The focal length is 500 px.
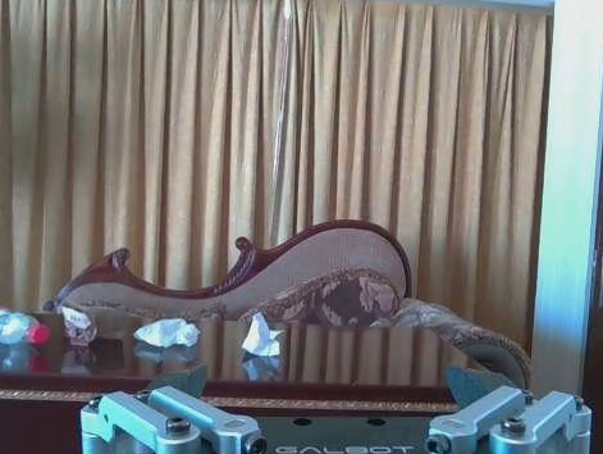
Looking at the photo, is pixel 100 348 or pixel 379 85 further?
pixel 379 85

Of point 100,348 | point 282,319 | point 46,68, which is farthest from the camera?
point 46,68

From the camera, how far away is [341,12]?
2.963m

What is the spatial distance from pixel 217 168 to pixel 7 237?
1239mm

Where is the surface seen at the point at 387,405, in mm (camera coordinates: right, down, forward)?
(134, 279, 765)

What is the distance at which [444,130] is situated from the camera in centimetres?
299.7

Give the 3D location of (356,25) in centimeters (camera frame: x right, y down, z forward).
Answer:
(32.0, -116.7, 297.1)

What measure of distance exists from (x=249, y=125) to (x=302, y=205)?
54.9 centimetres

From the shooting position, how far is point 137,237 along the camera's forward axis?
113.01 inches

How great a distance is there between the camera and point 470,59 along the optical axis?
118.75 inches

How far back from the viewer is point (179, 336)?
36.30 inches

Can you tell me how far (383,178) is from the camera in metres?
2.982

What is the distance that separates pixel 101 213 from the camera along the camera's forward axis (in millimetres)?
2858

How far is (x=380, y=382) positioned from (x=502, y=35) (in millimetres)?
2848

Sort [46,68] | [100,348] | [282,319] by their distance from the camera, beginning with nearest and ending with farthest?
[100,348], [282,319], [46,68]

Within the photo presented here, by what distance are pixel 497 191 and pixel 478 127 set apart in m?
0.399

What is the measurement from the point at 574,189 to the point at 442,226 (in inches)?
32.11

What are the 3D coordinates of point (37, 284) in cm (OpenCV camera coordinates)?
(-150.6, 32.6, 283.7)

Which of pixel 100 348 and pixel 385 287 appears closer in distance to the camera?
pixel 100 348

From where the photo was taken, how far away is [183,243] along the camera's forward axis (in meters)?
2.861

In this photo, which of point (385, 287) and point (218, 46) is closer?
point (385, 287)

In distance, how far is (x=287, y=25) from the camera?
2.904 meters

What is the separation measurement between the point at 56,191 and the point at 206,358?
2360mm
